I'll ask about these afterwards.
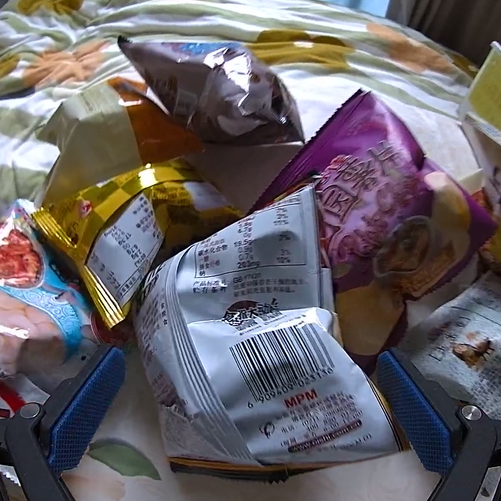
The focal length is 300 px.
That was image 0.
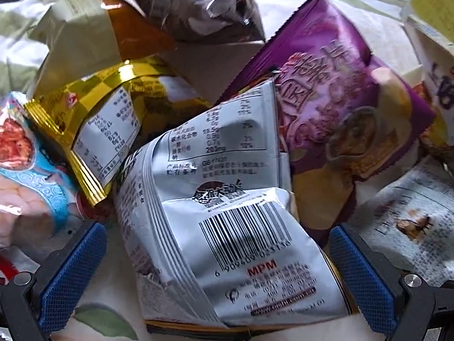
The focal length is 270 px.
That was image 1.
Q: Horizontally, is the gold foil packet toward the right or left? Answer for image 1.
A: left
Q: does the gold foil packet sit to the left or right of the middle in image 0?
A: left
